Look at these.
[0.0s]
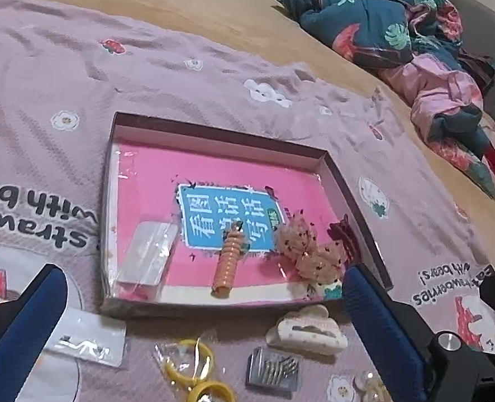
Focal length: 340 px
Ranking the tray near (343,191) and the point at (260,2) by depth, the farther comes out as the point at (260,2).
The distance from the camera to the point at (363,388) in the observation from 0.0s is 29 centimeters.
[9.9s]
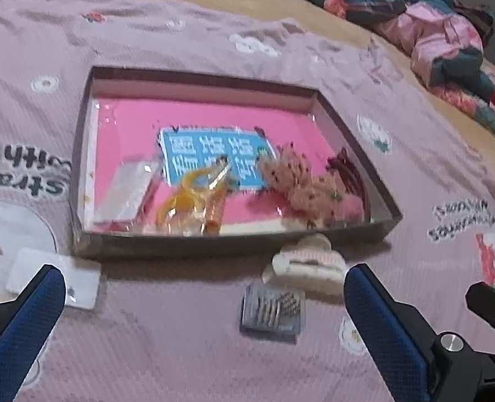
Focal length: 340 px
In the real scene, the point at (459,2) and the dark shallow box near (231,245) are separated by 191 centimeters, point to point.
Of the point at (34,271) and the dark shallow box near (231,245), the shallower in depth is the point at (34,271).
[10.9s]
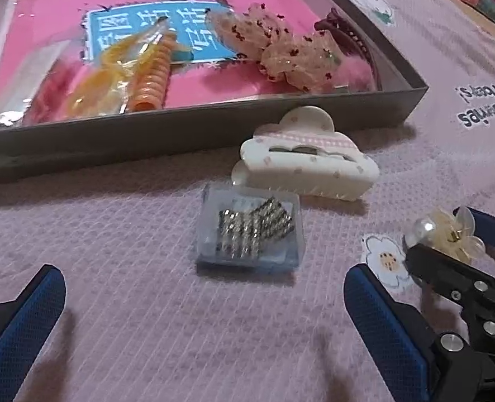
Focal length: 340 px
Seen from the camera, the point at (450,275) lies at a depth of 14 centimeters.
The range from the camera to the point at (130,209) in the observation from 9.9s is 25 centimeters.
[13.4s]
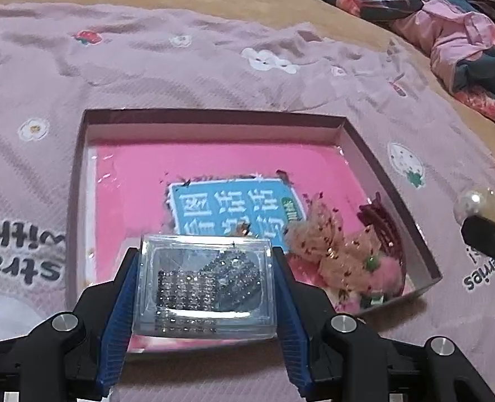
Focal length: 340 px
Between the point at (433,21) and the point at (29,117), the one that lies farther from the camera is the point at (433,21).
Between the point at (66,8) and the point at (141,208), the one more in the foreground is the point at (141,208).
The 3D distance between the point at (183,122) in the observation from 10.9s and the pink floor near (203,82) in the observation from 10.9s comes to 7 centimeters.
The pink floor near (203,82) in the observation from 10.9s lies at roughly 21 centimeters from the camera.
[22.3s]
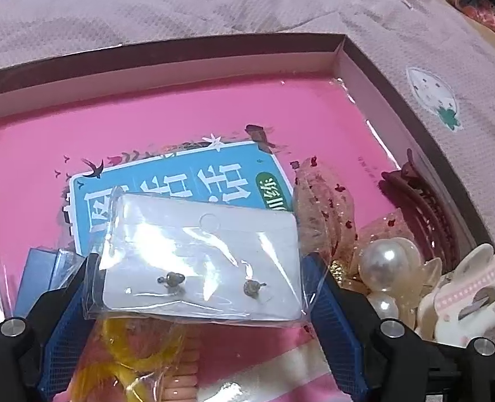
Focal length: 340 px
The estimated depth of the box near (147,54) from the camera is 20 centimeters.
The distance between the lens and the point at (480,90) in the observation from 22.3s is 31 centimeters.
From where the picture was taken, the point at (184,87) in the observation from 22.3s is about 23 centimeters away.
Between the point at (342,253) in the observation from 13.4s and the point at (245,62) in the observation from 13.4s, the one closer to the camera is the point at (342,253) in the observation from 13.4s.
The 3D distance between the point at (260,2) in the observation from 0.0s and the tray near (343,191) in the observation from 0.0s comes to 118 centimeters.
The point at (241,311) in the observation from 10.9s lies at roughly 14 centimeters from the camera.
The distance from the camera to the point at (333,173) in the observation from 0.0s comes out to 48 centimeters.
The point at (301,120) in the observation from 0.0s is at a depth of 58 centimeters.
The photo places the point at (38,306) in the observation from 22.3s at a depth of 8 centimeters.
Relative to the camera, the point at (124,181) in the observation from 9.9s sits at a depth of 27 centimeters.
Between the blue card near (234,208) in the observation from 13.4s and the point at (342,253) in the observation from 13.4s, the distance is 10 centimeters.
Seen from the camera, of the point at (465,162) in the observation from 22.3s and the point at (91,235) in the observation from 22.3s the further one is the point at (465,162) in the observation from 22.3s.
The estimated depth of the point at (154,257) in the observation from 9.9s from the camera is 24 centimeters.
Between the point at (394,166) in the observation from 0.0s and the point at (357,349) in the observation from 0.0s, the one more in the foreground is the point at (357,349) in the observation from 0.0s.
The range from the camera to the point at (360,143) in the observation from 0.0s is 61 centimeters.
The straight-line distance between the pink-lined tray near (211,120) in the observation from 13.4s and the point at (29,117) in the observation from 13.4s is 20 centimeters.
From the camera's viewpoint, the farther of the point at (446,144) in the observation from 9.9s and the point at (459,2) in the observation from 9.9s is the point at (459,2) in the observation from 9.9s.
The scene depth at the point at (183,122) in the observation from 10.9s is 15 centimeters.
